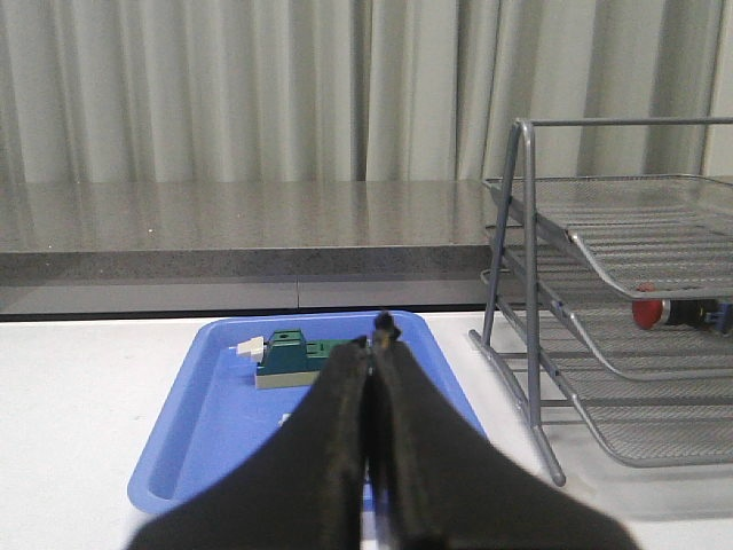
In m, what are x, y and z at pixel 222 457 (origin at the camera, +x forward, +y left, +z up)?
(0.466, 0.119, -0.172)

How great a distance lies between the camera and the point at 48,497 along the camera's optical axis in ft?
1.407

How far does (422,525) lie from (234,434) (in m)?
0.474

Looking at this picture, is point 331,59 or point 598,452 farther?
point 331,59

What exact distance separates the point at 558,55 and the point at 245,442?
1.115 m

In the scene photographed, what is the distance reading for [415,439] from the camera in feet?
0.260

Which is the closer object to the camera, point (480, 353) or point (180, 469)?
point (180, 469)

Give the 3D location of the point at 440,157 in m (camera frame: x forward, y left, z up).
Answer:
(1.315, -0.170, 0.215)

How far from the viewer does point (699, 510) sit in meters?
0.409

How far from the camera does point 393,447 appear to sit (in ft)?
0.270

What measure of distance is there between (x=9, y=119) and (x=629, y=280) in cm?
135.0

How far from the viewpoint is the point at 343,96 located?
1.259 metres

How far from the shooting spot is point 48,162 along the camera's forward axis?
1.300m

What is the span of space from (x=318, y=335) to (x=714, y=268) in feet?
1.357

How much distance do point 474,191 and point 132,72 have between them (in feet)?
2.641

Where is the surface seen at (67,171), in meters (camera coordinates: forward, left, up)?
(1.334, 0.708, 0.184)

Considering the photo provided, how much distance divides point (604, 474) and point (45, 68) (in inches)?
52.87

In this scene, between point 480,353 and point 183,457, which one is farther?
point 480,353

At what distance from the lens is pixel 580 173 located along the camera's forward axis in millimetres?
1343

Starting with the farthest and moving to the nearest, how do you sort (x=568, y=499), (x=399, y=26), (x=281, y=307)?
(x=399, y=26) > (x=281, y=307) > (x=568, y=499)

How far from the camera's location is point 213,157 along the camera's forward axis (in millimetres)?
1298

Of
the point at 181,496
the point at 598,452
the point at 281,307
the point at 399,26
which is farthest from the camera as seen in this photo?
the point at 399,26

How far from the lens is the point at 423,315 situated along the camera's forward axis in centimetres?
77.3
